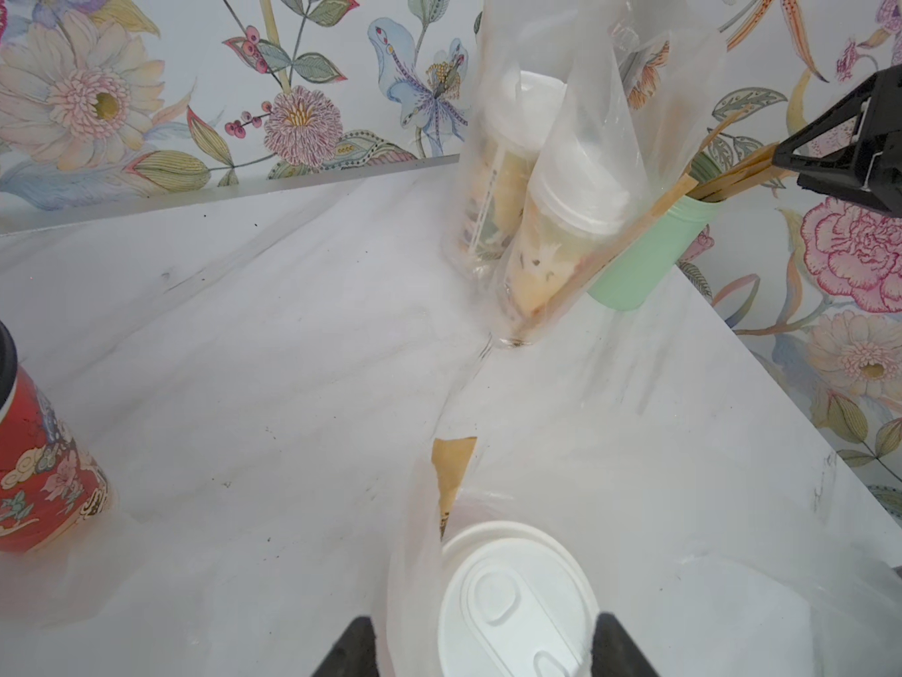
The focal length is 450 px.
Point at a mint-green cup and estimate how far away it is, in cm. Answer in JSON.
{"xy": [632, 275], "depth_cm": 51.3}
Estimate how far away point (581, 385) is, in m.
0.487
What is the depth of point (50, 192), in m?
0.418
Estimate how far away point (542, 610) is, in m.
0.189
